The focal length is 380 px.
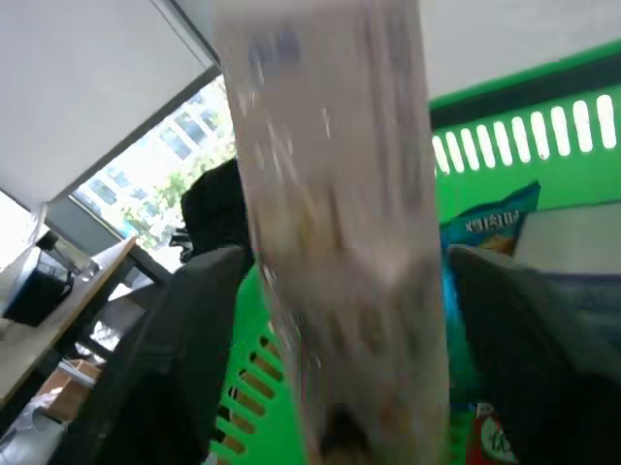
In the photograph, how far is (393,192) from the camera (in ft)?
0.286

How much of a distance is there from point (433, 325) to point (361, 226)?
33 mm

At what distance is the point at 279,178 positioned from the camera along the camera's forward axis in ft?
0.288

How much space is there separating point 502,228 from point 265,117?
0.232 meters

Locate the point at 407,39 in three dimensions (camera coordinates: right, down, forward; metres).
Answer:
(0.020, -0.041, 0.081)

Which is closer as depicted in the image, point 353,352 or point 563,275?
point 353,352

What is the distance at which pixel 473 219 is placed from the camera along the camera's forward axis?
0.928ft

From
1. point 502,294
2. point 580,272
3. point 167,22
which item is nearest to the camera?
point 502,294

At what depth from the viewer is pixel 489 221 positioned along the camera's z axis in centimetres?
27.4

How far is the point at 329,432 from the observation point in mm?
93

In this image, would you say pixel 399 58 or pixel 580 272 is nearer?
pixel 399 58

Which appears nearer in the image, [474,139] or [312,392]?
[312,392]

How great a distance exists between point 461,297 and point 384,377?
28 mm

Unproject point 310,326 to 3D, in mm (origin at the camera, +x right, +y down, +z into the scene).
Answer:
(0, 22, 90)

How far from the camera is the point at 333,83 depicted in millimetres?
80

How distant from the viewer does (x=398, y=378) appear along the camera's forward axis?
0.299 ft

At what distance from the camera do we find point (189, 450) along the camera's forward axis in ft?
0.230

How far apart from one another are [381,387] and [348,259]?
0.032 metres

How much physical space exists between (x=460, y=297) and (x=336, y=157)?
4.8 cm

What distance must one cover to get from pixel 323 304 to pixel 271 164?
34mm

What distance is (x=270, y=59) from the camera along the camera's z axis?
0.081 metres

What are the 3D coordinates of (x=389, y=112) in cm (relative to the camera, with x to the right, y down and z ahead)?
(1.7, -2.6, 8.3)

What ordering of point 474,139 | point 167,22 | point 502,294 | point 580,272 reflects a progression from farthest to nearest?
1. point 167,22
2. point 474,139
3. point 580,272
4. point 502,294
